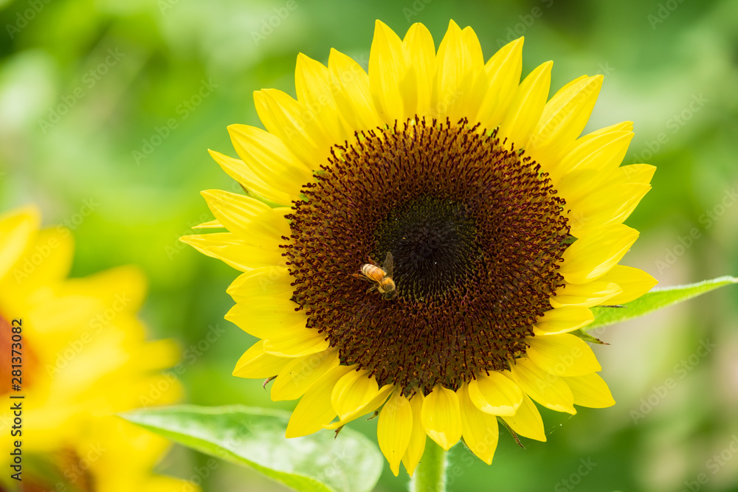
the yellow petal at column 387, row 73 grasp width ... 1.2 cm
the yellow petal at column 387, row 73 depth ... 32.9 cm
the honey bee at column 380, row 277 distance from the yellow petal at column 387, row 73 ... 6.3 cm
